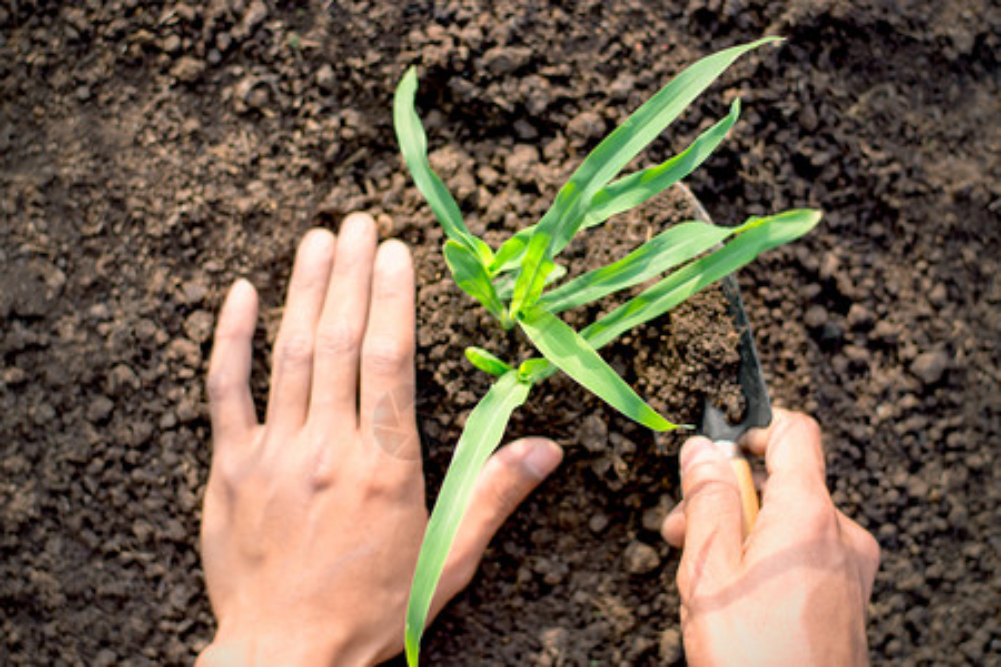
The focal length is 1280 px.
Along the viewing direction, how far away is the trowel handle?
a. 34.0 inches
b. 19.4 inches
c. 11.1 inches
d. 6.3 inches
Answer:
b.
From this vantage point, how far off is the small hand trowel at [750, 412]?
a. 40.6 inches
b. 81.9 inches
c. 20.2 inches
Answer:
c.
